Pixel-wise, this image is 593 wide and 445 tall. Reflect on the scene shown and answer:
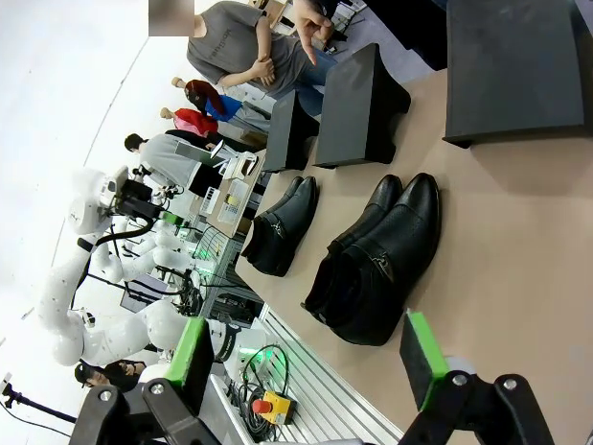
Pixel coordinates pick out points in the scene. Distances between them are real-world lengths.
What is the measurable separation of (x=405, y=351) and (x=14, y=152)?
13.048ft

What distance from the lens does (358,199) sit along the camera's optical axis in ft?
2.304

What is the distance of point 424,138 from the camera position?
57.7 cm

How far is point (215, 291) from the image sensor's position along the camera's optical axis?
2143 millimetres

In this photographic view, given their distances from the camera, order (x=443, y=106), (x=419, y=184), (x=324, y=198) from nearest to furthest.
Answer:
(x=419, y=184) < (x=443, y=106) < (x=324, y=198)

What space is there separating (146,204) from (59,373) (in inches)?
112.98

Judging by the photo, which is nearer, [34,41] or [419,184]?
[419,184]

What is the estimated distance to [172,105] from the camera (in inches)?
128.75

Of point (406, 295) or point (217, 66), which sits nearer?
point (406, 295)

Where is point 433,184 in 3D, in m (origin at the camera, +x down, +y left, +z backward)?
(-0.056, -0.202, -0.482)

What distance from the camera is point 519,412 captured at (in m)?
0.069

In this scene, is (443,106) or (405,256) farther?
(443,106)

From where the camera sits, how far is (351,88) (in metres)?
0.689

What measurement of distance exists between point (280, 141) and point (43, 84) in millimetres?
3241

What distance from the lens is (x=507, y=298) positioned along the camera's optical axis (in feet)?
1.104

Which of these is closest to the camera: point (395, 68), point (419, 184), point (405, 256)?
point (405, 256)

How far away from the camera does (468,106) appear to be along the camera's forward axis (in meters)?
0.403

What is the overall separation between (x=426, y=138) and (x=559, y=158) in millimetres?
271

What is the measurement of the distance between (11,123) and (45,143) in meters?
0.506

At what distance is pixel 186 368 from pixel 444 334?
1.233 feet

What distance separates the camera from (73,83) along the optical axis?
9.276 feet

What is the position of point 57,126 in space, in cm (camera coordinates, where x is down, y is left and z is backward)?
(-99.0, 241.3, -283.7)

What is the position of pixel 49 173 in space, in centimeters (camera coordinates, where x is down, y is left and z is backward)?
(-51.6, 251.3, -287.8)
